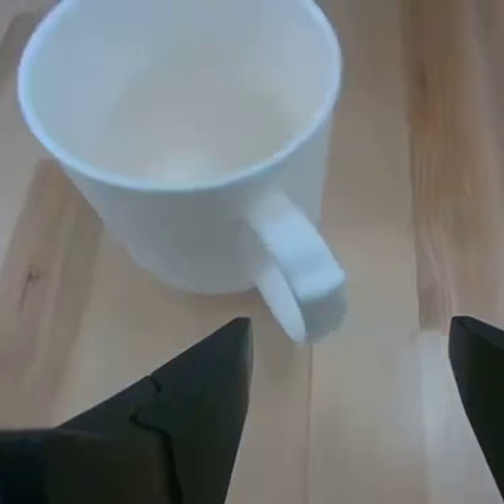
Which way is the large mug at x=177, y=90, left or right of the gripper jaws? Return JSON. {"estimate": "left"}
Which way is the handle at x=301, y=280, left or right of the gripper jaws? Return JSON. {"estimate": "left"}
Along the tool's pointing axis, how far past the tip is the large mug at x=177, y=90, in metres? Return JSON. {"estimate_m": 0.082}
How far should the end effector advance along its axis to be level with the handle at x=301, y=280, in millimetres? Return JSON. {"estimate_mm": 11}
